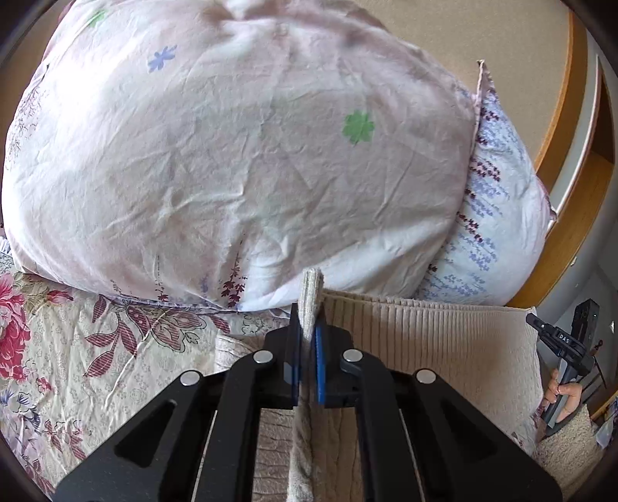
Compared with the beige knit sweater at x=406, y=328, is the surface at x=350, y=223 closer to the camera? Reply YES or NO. NO
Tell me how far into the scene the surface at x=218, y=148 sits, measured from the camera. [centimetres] ~12 centimetres
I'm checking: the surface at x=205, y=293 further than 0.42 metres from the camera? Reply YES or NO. NO
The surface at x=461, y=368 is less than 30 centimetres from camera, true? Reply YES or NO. YES
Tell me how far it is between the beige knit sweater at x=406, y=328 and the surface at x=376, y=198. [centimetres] ~10 centimetres
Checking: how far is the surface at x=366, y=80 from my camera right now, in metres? ~0.13 metres
